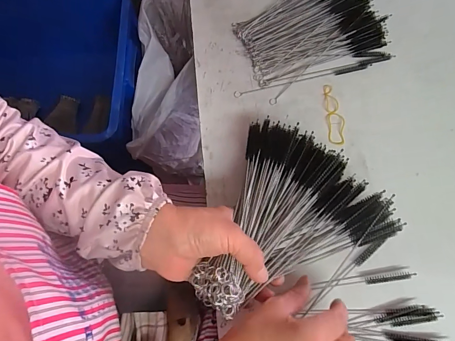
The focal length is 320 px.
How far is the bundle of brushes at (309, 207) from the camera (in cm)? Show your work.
Opposite edges: (197, 297), (392, 198)
True span ~ 21.4 cm
Span in pixels = sqrt((392 - 197)**2 + (297 - 198)**2) = 219 px
Depth = focal length * true span / span in pixels = 320 * 21.4 / 219 = 31.3 cm
